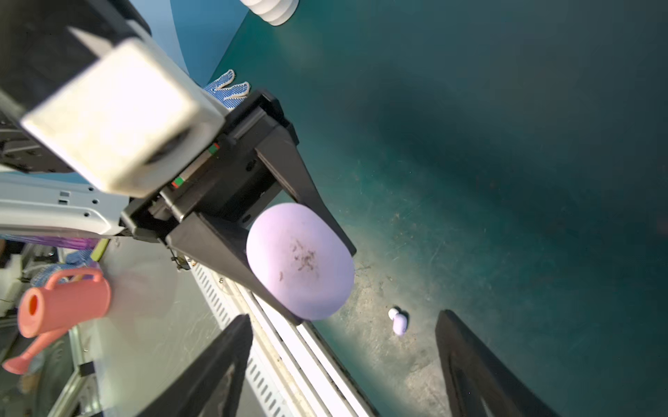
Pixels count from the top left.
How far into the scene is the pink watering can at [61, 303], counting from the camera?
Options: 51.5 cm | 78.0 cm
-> 51.5 cm
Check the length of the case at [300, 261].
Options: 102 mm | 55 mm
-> 55 mm
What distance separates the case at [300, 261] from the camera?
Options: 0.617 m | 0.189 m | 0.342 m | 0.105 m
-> 0.105 m
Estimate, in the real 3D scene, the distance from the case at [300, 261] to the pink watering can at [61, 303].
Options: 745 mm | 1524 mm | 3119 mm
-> 745 mm
